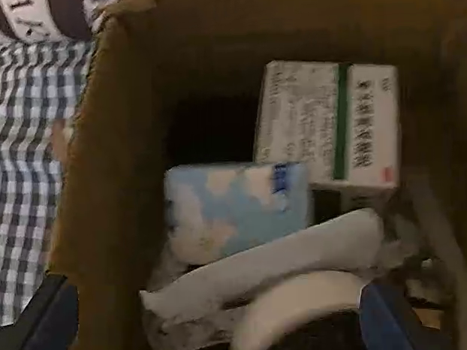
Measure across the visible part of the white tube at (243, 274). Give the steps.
Actual span ~ 11.8 cm
Edges: (143, 304), (384, 234)
Span in the image = sqrt((384 - 143)**2 + (304 - 234)**2) = 251 px
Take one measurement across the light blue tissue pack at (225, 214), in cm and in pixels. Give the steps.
Actual span ~ 7.4 cm
Edges: (165, 216), (312, 212)
Span in the image = sqrt((312 - 165)**2 + (216 - 212)**2) = 147 px
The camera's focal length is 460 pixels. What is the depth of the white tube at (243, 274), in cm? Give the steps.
Distance = focal length * actual span / span in the image = 460 * 11.8 / 251 = 21.6 cm
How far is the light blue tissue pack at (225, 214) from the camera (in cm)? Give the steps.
Distance = focal length * actual span / span in the image = 460 * 7.4 / 147 = 23.2 cm
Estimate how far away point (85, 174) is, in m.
0.217
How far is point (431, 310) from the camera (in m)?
0.247
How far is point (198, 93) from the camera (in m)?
0.303
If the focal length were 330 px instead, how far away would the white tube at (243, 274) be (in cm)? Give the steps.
Distance = focal length * actual span / span in the image = 330 * 11.8 / 251 = 15.5 cm
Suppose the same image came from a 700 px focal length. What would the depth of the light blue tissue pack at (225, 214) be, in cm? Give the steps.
Distance = focal length * actual span / span in the image = 700 * 7.4 / 147 = 35.2 cm
